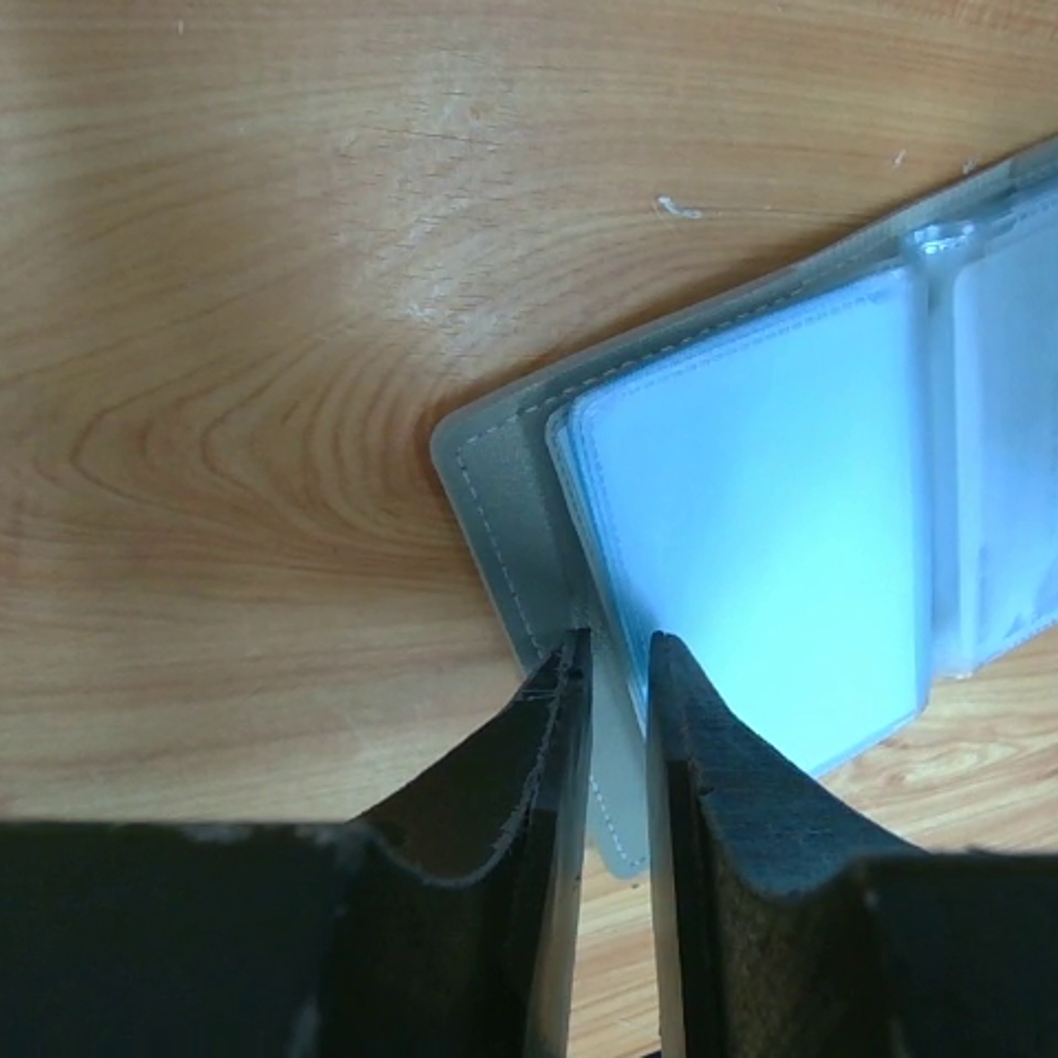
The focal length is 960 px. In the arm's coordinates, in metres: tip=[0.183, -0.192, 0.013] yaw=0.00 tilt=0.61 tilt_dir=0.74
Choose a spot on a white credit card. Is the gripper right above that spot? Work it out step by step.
White credit card: pixel (735, 452)
Spot straight below the gripper: (591, 620)
Offset right in the image: about 0.017 m
Offset up in the image: about 0.031 m
Image right, in the arm's axes = (cos(yaw), sin(yaw)) = (cos(0.00), sin(0.00)) = (1.000, 0.000)
Image up, in the arm's axes = (-sin(yaw), cos(yaw)) = (0.000, 1.000)
Move = offset right * image right + offset up * image up = 0.017 * (1.000, 0.000) + 0.031 * (0.000, 1.000) = (0.017, 0.031) m
Target = tip + move = (0.183, -0.192) + (0.017, 0.031) = (0.200, -0.161) m
Length of the move = sqrt(0.017^2 + 0.031^2) = 0.035 m
Lined up (within 0.02 m)? 0.035 >= 0.02, so no
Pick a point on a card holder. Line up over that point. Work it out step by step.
Card holder: pixel (838, 474)
Spot straight below the gripper: (591, 620)
Offset right in the image: about 0.037 m
Offset up in the image: about 0.024 m
Image right, in the arm's axes = (cos(yaw), sin(yaw)) = (cos(0.00), sin(0.00)) = (1.000, 0.000)
Image up, in the arm's axes = (-sin(yaw), cos(yaw)) = (0.000, 1.000)
Move = offset right * image right + offset up * image up = 0.037 * (1.000, 0.000) + 0.024 * (0.000, 1.000) = (0.037, 0.024) m
Target = tip + move = (0.183, -0.192) + (0.037, 0.024) = (0.220, -0.168) m
Length of the move = sqrt(0.037^2 + 0.024^2) = 0.044 m
Lined up before moving (within 0.02 m)? 0.044 >= 0.02, so no
